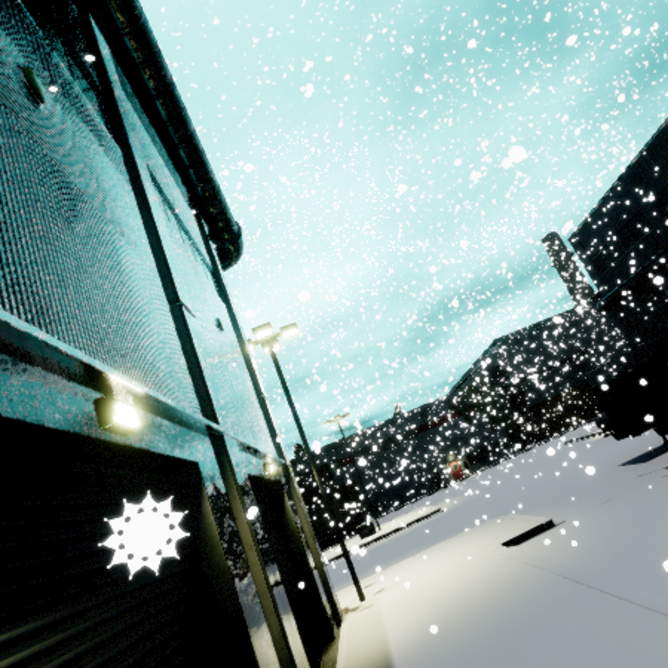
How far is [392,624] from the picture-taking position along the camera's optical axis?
37.5 feet

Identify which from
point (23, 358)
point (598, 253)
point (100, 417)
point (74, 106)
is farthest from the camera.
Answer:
point (598, 253)

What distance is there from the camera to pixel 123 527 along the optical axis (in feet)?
4.06

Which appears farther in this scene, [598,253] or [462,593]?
[598,253]

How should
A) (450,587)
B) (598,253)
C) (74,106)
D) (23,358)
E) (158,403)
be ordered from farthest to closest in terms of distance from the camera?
1. (598,253)
2. (450,587)
3. (74,106)
4. (158,403)
5. (23,358)

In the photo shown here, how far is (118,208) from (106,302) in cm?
284

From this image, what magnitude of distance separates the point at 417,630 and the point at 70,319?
9.55 meters

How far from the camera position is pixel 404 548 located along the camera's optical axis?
24.7 m

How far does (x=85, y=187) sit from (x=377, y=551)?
27044mm

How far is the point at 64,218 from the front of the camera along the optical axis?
5579 millimetres

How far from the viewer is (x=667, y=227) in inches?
1058

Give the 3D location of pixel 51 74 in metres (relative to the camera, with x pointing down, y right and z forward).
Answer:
(-3.64, -3.92, 7.28)

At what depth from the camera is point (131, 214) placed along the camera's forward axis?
8.75 metres

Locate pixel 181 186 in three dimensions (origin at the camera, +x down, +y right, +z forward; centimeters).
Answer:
(-505, -511, 1715)

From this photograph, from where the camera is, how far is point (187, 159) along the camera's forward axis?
551 inches

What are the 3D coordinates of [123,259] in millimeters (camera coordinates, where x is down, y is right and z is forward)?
(-1061, -2951, 7225)

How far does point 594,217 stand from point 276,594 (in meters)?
35.0

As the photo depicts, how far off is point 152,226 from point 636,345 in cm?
3521

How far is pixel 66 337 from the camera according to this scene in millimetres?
4481

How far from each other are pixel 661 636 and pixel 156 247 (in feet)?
32.3

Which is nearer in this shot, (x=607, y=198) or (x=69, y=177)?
(x=69, y=177)

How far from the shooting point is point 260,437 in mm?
13632
